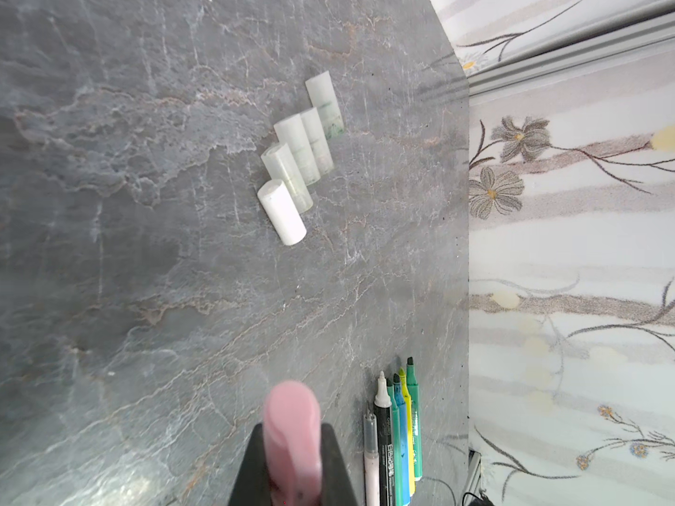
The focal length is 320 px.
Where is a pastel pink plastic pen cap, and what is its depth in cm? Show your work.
Pixel: (289, 462)
Edges: (266, 462), (321, 461)
Size in pixels = sqrt((321 - 266)^2 + (462 - 461)^2) = 55 px
True size ≈ 1.2 cm
Depth = focal length * true size / size in pixels = 320 * 1.2 / 55 = 7.0 cm
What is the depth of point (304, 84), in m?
0.198
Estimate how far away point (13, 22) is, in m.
0.090
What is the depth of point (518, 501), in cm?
63.7
